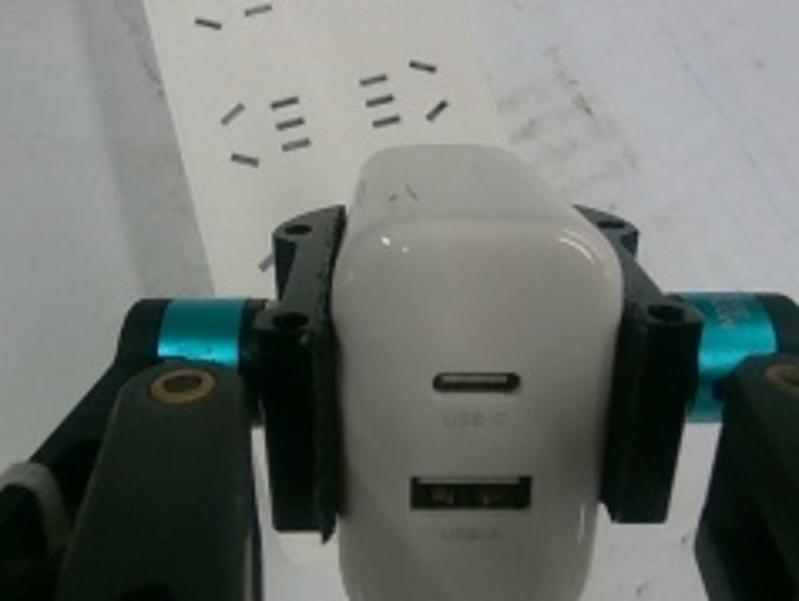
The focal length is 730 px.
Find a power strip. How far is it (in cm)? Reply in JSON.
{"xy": [313, 38], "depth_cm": 20.3}
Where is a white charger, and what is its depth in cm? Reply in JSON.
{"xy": [475, 293], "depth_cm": 8.1}
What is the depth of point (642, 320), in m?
0.084
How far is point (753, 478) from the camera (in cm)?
6.8
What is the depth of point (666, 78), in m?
0.237
